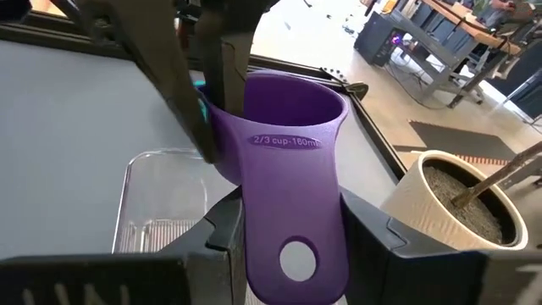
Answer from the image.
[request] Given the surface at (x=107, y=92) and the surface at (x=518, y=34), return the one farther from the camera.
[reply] The surface at (x=518, y=34) is further.
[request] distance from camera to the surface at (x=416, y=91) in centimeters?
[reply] Roughly 326.6 cm from the viewpoint.
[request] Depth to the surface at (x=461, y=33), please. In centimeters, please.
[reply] Close to 316.0 cm.
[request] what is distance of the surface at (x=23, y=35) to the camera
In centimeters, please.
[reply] I'd say 41.7 cm.
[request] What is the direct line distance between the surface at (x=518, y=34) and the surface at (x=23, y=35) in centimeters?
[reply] They're about 392.8 cm apart.
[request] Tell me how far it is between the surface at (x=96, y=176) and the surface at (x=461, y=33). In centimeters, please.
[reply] Roughly 397.9 cm.
